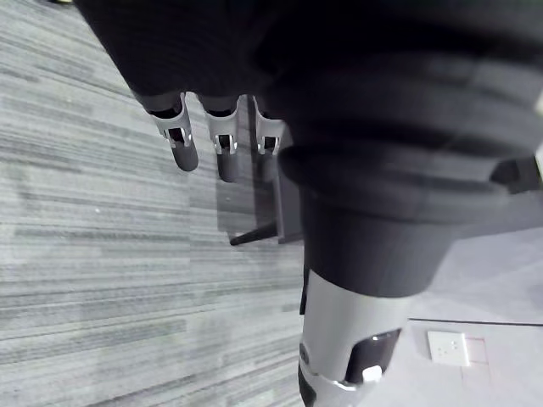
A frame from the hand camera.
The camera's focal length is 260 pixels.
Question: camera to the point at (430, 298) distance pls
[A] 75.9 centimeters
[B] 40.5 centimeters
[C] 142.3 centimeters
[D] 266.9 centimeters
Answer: A

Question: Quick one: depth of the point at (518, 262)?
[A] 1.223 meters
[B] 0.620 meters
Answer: B

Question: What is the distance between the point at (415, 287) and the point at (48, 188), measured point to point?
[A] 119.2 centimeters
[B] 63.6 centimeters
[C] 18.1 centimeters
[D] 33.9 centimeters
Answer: B

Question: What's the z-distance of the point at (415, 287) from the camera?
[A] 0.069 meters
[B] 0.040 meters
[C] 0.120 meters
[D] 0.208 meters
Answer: A

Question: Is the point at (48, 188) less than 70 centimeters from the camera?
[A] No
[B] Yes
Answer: B

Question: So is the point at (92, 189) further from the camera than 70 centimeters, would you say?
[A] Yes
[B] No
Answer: B

